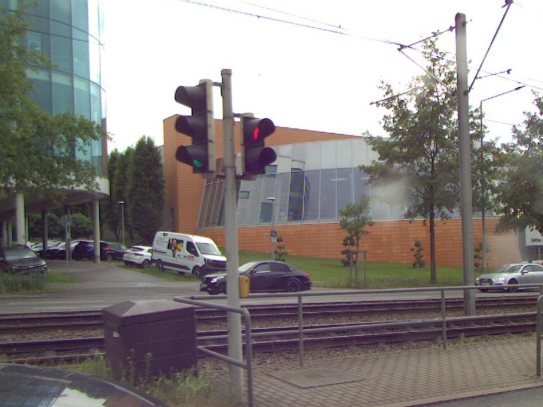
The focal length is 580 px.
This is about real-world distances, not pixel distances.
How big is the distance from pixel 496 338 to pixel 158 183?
52.7 m

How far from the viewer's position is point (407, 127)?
105ft

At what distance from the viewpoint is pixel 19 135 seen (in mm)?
22847

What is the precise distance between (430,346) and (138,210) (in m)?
52.1

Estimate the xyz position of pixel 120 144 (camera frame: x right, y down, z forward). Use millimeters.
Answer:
(-16249, -6010, 63192)

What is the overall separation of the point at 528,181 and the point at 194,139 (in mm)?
39553

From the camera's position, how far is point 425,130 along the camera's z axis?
32.0m

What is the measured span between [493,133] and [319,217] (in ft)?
66.1

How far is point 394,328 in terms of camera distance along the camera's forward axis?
1026 cm

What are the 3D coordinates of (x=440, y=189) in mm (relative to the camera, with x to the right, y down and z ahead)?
(9306, -694, 32076)

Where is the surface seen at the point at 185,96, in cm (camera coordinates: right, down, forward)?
(-80, -95, 548)

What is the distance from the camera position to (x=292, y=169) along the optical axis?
54423 millimetres

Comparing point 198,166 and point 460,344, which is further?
point 460,344

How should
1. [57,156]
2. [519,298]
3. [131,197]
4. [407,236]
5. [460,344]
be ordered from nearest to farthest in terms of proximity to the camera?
[460,344], [519,298], [57,156], [407,236], [131,197]

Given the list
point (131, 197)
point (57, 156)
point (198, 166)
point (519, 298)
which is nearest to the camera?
point (198, 166)

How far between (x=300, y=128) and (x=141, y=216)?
75.8ft

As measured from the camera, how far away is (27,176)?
22464 millimetres

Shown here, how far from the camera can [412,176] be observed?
32.7 m

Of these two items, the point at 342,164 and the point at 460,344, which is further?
the point at 342,164

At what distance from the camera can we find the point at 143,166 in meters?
58.9

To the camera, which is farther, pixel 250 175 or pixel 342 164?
pixel 342 164

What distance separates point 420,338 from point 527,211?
32163 mm

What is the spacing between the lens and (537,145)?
3989cm
